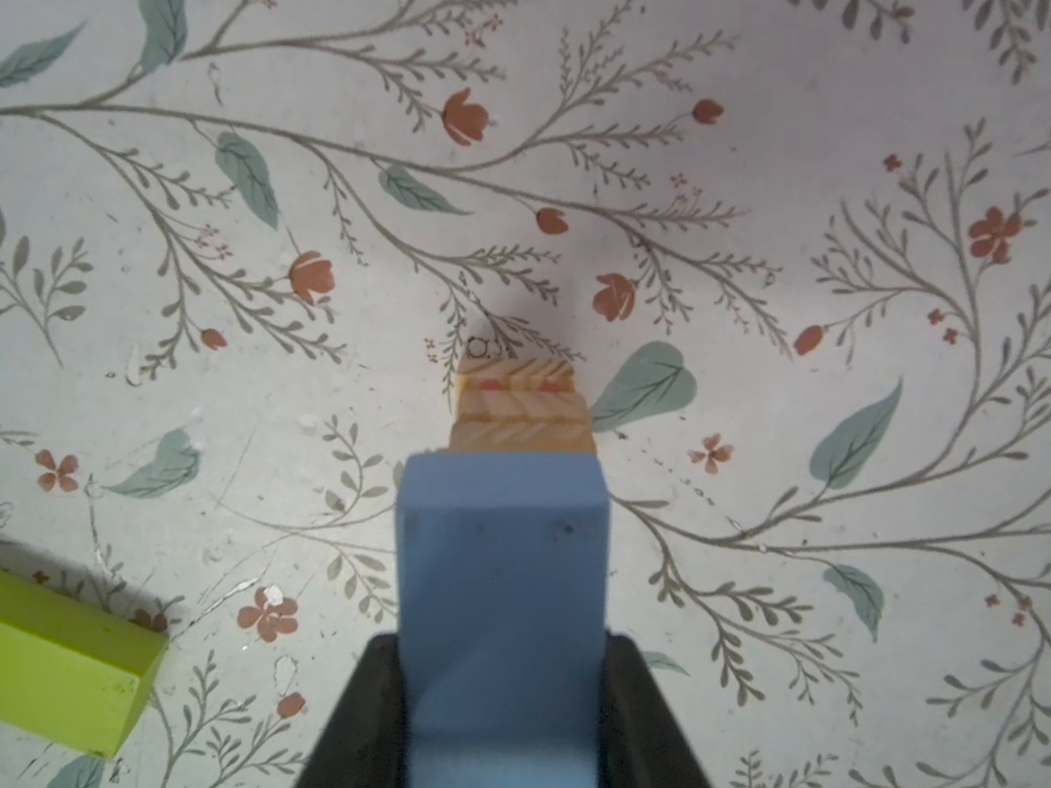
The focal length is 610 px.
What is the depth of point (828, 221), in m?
0.153
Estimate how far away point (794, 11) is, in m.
0.142
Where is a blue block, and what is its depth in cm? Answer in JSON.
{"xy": [500, 518], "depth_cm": 7.9}
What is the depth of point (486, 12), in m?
0.141
